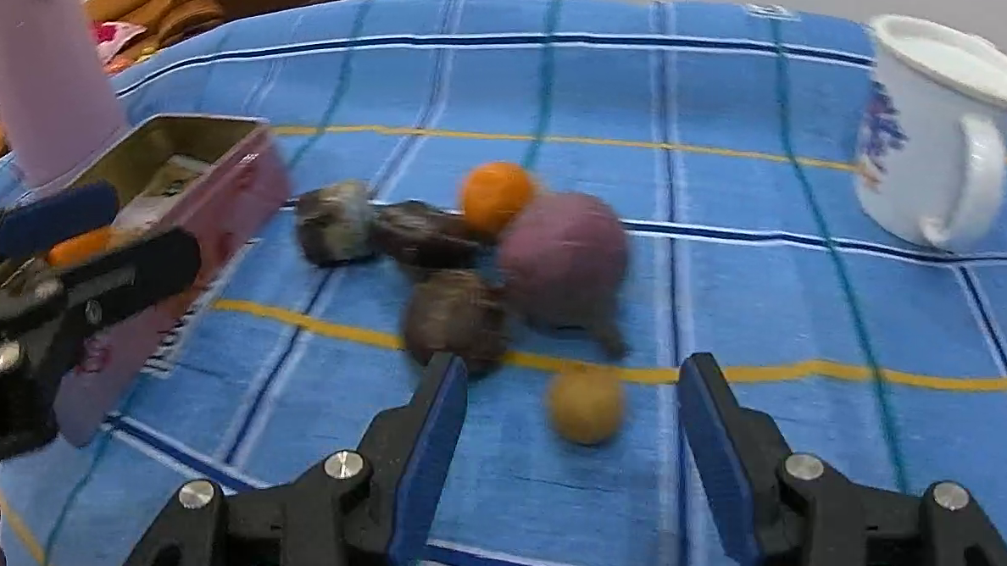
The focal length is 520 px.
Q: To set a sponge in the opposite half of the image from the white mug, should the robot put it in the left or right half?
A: left
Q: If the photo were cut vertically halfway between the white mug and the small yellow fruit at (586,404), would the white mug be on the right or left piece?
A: right
